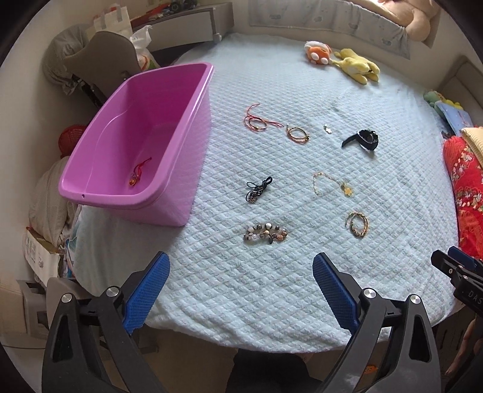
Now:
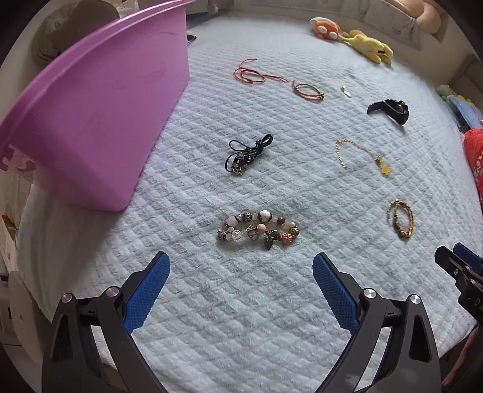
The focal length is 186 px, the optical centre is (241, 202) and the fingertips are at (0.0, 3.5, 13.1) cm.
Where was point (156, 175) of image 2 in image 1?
[203, 203]
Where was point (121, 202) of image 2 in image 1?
[184, 220]
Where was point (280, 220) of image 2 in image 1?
[276, 228]
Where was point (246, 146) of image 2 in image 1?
[256, 185]
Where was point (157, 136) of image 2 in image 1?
[198, 176]
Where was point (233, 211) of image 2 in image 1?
[251, 224]
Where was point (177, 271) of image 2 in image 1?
[223, 257]
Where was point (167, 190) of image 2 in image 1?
[213, 213]
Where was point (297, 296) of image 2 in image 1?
[286, 268]
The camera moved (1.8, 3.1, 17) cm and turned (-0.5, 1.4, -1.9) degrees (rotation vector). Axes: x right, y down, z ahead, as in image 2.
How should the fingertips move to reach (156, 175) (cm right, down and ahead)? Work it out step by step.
Same point in image 1: (203, 203)
Lens distortion: too large to triangulate
Depth ≈ 21.7 cm
Right of the camera ≈ -10.8 cm
Down from the camera ≈ -3.4 cm
From the fingertips = (right, down, depth) - fingertips = (-10.8, -3.4, 21.7) - (0.0, 3.5, 13.1) = (-10.8, -6.9, 8.6) cm
Between the fingers? no
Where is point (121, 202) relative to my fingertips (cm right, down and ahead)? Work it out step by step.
Same point in image 1: (184, 220)
Lens distortion: too large to triangulate
Depth ≈ 18.7 cm
Right of the camera ≈ -14.2 cm
Down from the camera ≈ 0.1 cm
From the fingertips = (right, down, depth) - fingertips = (-14.2, 0.1, 18.7) - (0.0, 3.5, 13.1) = (-14.2, -3.4, 5.6) cm
Between the fingers? no
